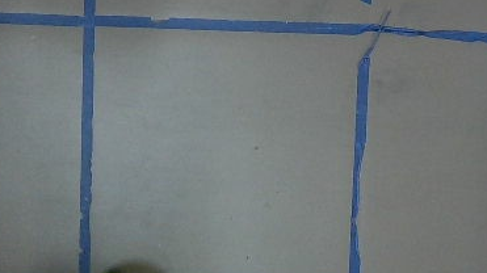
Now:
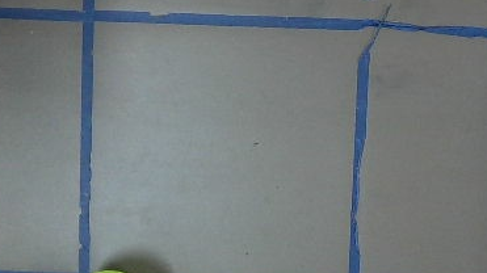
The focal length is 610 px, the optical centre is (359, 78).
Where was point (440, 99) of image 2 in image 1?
[440, 103]
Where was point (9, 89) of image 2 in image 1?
[10, 94]
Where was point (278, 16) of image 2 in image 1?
[279, 21]
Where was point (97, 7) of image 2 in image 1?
[98, 12]
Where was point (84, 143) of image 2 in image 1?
[85, 148]
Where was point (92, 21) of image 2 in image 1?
[93, 26]
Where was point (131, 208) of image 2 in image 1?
[132, 212]
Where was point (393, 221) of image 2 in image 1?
[393, 225]
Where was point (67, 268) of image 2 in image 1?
out of view
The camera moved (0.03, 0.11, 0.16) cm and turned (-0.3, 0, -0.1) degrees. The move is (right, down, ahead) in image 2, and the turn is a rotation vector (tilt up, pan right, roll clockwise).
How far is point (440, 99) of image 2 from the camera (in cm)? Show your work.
Same point in image 1: (440, 103)
Lens distortion: small
Without the rotation = (440, 103) rotated by (0.3, 0, 0.1) degrees = (440, 100)
Disparity in y = 100 - 99 = 1 px, too small to triangulate
Depth by eye ≈ 55.1 cm
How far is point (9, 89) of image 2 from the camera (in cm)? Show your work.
Same point in image 1: (10, 94)
Lens distortion: small
Without the rotation = (10, 94) rotated by (0.3, 0, 0.1) degrees = (10, 90)
Disparity in x = 10 - 9 = 1 px, too small to triangulate
Depth by eye ≈ 54.4 cm
